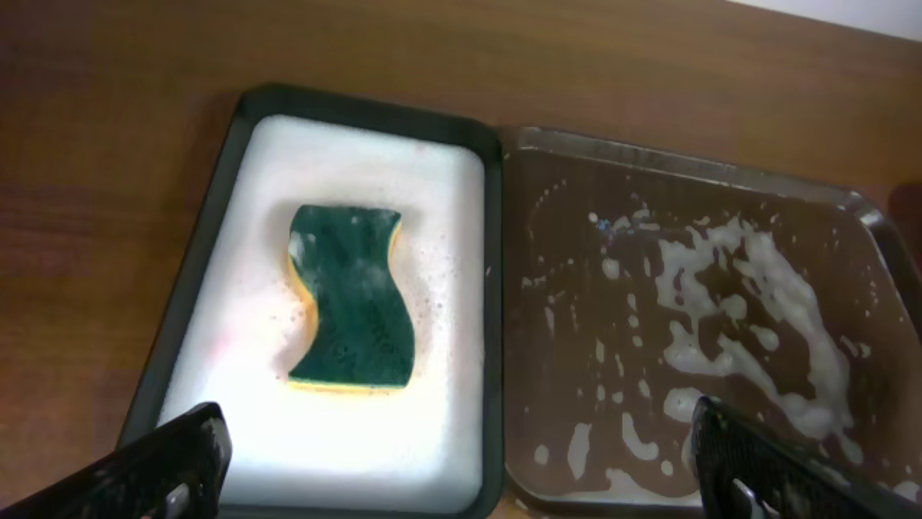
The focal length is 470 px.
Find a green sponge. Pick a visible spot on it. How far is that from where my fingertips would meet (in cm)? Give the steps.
Where the fingertips would meet: at (457, 426), depth ≈ 9.5 cm
Green sponge: at (363, 348), depth ≈ 26.5 cm
Forward = object depth - fingertip depth = 26.5 - 9.5 = 17.0 cm
Right of the fingertips ≈ -5.5 cm
Down from the fingertips ≈ 1.6 cm
Distance = √(forward² + right² + down²) = √(17.0² + (-5.5)² + 1.6²) = 17.9 cm
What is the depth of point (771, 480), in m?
0.070
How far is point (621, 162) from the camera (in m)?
0.423
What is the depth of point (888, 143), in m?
0.545
